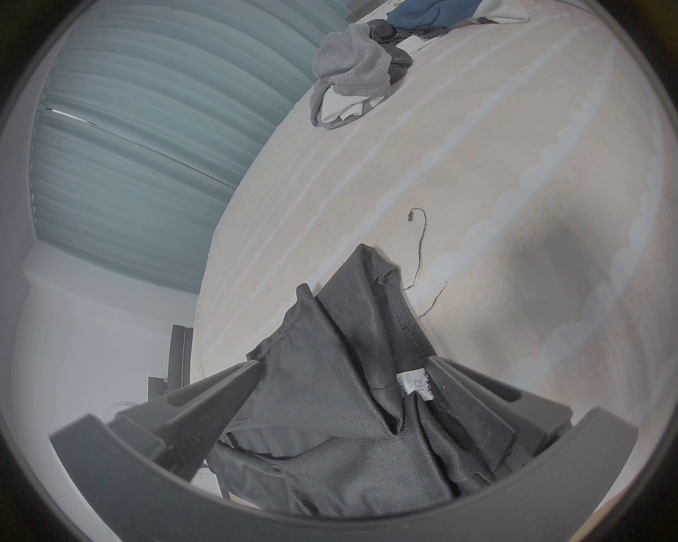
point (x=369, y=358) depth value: 0.115 meters.
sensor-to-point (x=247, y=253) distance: 0.404 meters.
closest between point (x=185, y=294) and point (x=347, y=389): Point (x=347, y=389).
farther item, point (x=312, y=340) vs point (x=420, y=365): Point (x=312, y=340).
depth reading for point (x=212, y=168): 1.080 meters.
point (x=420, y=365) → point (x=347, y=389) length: 0.053 meters.
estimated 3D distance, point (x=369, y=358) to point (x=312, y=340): 0.062 meters.
